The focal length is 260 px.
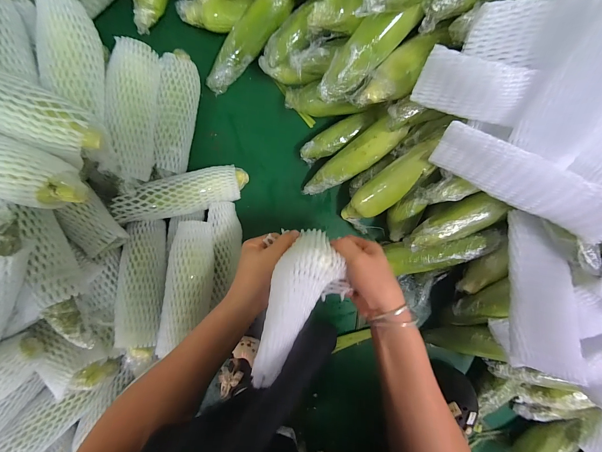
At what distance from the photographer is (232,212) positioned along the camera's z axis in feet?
1.60

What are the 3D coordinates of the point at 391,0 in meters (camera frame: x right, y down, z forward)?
(0.094, -0.235, 0.274)

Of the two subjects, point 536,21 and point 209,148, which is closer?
point 536,21

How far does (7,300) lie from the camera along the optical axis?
290 mm

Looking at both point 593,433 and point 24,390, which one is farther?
point 593,433

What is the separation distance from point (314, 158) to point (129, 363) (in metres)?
0.45

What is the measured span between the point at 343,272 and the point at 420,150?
22.0 centimetres

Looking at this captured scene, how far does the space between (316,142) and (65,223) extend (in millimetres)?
404

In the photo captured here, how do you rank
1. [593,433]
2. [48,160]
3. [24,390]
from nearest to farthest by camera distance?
[48,160], [24,390], [593,433]

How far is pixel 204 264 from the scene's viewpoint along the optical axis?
0.42 m

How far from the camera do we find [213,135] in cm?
50.8

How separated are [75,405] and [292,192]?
0.49m

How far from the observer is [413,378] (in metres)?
0.28

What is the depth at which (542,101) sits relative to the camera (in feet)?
0.91

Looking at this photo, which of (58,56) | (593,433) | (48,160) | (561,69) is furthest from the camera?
(593,433)

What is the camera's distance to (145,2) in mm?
471

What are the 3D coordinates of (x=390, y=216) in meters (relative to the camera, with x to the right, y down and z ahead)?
(0.162, -0.018, 0.478)

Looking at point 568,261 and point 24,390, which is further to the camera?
point 24,390

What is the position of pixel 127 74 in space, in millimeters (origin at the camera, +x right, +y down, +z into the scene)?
(-262, -228, 397)

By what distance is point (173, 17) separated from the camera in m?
0.49

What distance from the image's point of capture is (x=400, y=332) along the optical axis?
0.933 feet

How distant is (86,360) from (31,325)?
9.1cm

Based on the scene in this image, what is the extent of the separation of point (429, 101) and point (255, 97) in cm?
31.5
